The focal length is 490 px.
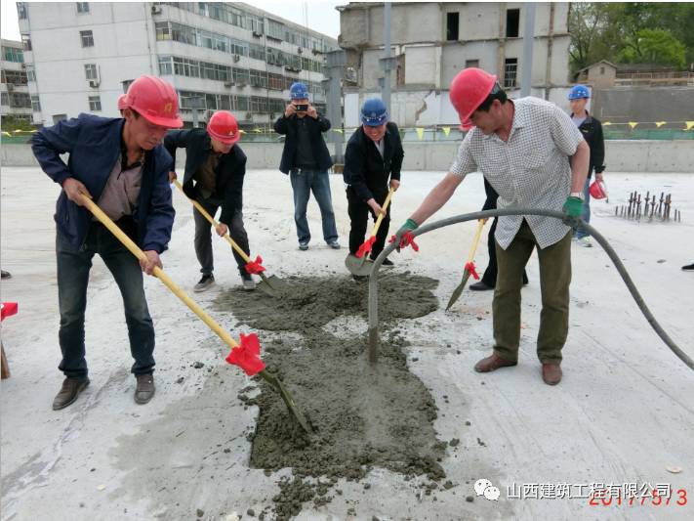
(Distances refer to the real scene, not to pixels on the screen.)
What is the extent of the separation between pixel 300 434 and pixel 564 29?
3474 cm

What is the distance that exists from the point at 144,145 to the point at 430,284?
9.99 feet

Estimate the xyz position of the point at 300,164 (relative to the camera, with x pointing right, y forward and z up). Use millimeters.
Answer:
(-560, 5898, 1143)

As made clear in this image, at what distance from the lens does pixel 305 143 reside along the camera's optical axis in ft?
19.2

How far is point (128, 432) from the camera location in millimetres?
2572

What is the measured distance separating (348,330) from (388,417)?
1216 millimetres

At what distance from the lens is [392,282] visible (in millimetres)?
4812

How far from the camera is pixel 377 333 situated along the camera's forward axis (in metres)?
3.18

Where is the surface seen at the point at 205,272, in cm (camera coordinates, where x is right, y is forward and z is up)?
(-138, 481, -11)

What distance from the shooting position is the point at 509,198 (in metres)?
2.86

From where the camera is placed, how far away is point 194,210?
4.71 metres

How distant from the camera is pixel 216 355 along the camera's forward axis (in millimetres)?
3389

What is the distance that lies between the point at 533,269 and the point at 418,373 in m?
2.67

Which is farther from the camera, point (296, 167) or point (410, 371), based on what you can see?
point (296, 167)

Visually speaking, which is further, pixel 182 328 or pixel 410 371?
pixel 182 328

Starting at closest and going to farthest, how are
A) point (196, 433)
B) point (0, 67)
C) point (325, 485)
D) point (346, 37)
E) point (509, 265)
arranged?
point (325, 485) < point (196, 433) < point (509, 265) < point (346, 37) < point (0, 67)

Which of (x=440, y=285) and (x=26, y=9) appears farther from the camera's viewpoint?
(x=26, y=9)

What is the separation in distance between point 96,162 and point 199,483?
1.66m

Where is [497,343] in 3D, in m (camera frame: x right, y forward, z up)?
(0.97, 3.18, -0.54)

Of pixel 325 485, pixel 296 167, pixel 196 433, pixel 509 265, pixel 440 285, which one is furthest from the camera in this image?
pixel 296 167

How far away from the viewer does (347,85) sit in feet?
108

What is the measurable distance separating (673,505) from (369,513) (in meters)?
1.27

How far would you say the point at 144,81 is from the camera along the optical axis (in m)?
2.39
